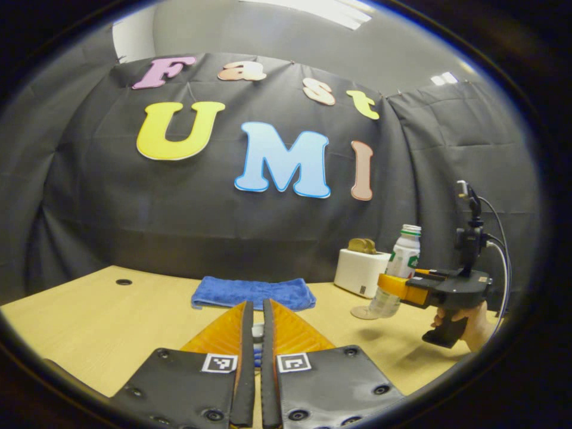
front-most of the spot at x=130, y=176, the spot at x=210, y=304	the spot at x=210, y=304
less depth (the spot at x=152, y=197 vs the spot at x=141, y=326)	the spot at x=141, y=326
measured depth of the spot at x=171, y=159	58.3cm
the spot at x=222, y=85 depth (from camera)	66.6cm
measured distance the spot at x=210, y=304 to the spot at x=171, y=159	58.1cm
